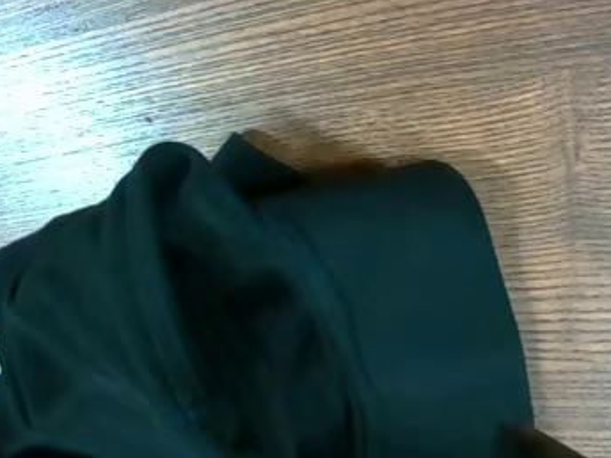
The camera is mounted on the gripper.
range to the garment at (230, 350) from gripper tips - 11.6 cm
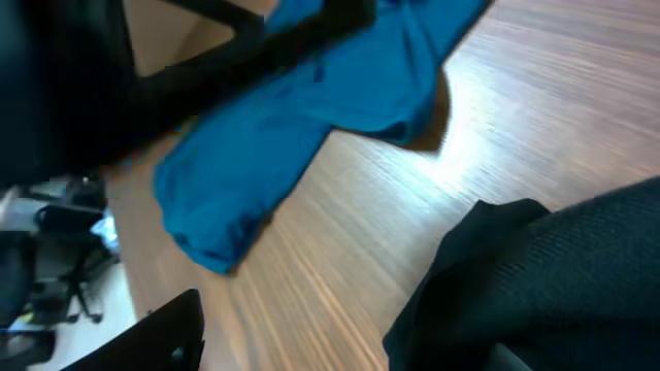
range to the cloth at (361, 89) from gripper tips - 27.1 cm
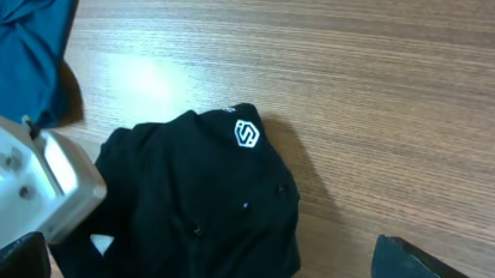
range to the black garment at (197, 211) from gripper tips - 19.0 cm
